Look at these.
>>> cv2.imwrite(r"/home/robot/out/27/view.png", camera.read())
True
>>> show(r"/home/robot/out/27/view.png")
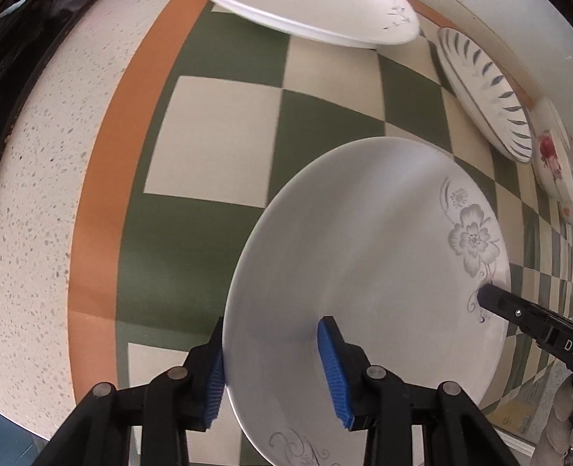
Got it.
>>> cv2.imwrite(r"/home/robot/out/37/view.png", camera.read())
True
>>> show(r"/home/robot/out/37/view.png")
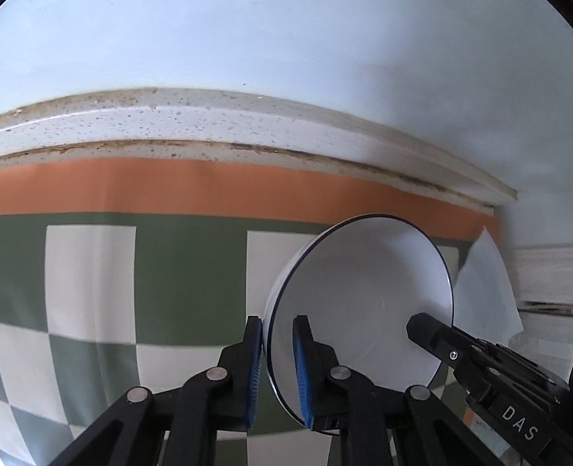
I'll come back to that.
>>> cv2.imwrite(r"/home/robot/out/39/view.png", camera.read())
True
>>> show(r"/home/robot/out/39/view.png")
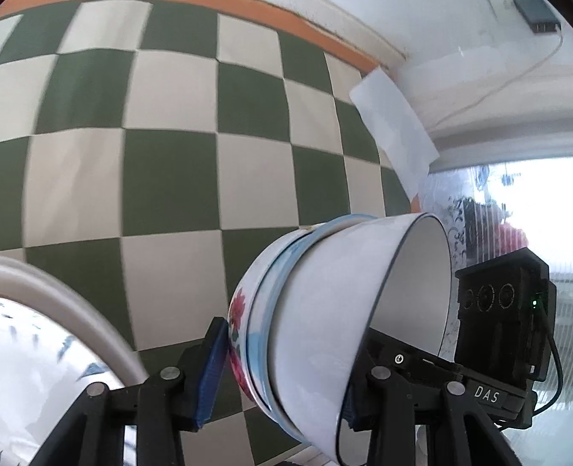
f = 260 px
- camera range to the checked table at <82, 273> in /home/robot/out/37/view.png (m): 0.132
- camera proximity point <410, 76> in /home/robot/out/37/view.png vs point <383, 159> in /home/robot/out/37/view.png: point <410, 76> in /home/robot/out/37/view.png
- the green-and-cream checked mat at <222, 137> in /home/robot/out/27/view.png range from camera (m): 0.152
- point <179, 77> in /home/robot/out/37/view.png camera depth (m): 0.116
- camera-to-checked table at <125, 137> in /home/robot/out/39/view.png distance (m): 0.152
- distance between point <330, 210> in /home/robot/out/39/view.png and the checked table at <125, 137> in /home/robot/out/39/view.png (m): 0.204
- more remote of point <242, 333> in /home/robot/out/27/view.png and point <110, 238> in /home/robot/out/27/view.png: point <110, 238> in /home/robot/out/27/view.png
